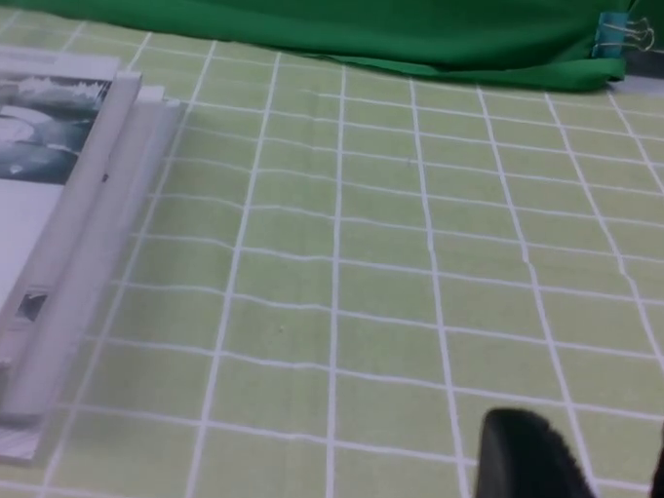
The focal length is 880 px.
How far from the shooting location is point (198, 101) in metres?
0.537

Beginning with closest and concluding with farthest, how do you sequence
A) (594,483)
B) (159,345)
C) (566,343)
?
1. (594,483)
2. (159,345)
3. (566,343)

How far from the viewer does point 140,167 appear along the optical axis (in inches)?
17.72

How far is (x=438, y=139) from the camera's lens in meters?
0.529

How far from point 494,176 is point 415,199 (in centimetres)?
5.9

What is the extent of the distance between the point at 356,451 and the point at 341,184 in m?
0.191

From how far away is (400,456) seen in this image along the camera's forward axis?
1.022 feet

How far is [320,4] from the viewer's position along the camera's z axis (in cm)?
61.9

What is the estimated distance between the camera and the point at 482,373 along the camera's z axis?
1.164ft

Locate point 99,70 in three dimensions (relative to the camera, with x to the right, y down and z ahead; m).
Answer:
(-0.128, -0.098, 0.480)

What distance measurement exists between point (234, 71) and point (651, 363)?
1.076 ft

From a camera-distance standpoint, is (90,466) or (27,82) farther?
(27,82)

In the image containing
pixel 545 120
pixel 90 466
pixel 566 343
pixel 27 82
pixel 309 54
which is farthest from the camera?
pixel 309 54

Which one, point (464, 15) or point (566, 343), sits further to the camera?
point (464, 15)

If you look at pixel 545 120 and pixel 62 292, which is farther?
pixel 545 120

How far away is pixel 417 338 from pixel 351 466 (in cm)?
7.9

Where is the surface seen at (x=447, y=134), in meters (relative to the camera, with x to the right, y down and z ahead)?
(0.069, -0.070, 0.538)

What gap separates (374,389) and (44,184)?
0.173m

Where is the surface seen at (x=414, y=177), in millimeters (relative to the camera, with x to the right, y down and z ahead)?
(45, -39, 487)

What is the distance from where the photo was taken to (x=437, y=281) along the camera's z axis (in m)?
0.406

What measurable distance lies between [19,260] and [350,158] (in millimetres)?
211

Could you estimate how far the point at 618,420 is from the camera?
34.3 cm

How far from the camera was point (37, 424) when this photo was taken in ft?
0.986
